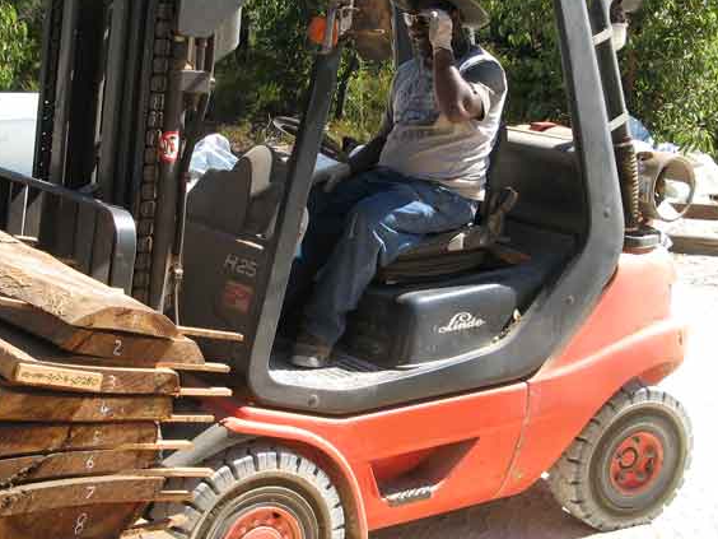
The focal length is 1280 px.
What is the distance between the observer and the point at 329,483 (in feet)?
14.5

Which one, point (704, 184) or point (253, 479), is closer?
point (253, 479)

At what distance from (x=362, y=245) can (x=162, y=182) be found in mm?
799

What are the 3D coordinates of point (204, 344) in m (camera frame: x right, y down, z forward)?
(-0.53, 0.26, 4.42)

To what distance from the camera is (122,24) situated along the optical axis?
14.1 ft

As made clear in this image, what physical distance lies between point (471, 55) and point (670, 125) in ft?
32.8

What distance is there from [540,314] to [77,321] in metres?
2.29

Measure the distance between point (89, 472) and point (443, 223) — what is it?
188 centimetres

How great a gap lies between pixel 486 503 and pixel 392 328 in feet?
5.08

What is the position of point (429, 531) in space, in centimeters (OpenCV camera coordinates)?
(29, 110, 550)

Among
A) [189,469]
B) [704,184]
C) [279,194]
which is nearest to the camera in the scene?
[189,469]

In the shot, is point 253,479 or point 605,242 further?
point 605,242

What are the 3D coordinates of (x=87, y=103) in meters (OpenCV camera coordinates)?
(-1.01, -0.62, 4.70)

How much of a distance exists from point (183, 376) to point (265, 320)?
33 centimetres

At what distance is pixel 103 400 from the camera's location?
3396 millimetres

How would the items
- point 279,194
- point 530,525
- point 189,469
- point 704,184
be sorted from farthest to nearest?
1. point 704,184
2. point 530,525
3. point 279,194
4. point 189,469

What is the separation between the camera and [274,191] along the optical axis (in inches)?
178

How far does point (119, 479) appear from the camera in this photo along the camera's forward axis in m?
3.48

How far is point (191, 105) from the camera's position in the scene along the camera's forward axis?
14.1 feet

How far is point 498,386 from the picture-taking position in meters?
4.93

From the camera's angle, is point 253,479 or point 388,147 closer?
point 253,479

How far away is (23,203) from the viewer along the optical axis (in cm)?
465

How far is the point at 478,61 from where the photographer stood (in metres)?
4.81
